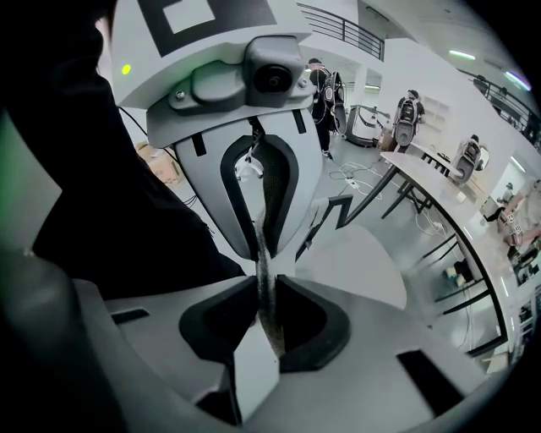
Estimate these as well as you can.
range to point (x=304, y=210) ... 0.11 m
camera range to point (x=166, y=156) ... 1.50 m
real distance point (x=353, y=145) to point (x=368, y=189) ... 2.24 m
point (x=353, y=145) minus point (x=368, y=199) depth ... 2.17 m
